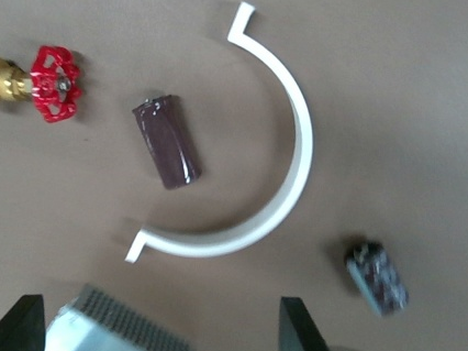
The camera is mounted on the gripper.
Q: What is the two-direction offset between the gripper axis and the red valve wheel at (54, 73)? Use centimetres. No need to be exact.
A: Left: 7 cm, up: 11 cm
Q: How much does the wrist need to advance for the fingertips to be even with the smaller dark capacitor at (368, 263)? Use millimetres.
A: Approx. 139 mm
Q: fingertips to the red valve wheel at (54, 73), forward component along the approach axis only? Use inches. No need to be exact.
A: Approx. 5 in
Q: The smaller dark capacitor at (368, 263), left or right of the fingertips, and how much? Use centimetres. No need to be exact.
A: Right: 14 cm
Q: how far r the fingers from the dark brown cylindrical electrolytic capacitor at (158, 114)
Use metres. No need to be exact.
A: Approx. 0.16 m
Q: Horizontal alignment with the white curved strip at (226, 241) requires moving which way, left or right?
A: Right
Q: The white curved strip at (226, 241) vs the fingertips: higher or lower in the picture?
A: Higher
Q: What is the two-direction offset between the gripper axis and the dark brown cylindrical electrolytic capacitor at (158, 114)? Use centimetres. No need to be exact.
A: Left: 1 cm, up: 8 cm
